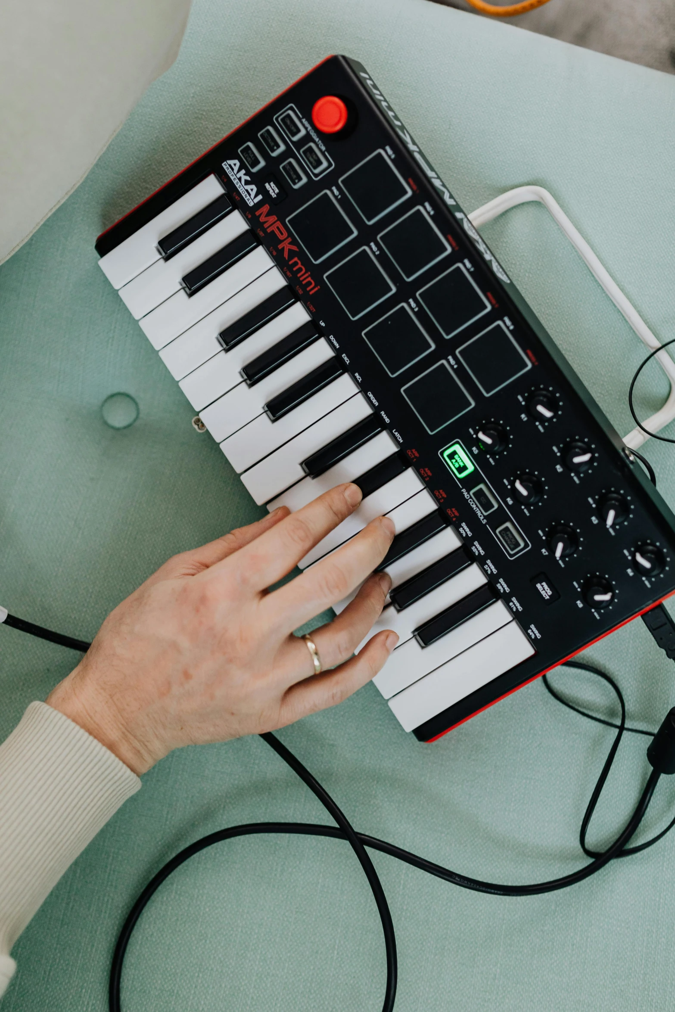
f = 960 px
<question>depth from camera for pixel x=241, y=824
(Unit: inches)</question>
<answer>21.6</answer>
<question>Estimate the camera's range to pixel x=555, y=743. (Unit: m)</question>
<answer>0.559</answer>
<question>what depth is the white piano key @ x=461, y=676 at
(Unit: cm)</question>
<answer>51.8</answer>
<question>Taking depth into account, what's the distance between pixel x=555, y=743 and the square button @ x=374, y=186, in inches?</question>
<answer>12.9</answer>
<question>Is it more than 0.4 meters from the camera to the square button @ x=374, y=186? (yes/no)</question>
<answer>Yes.</answer>
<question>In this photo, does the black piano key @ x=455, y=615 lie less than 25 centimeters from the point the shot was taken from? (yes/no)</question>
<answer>No.</answer>
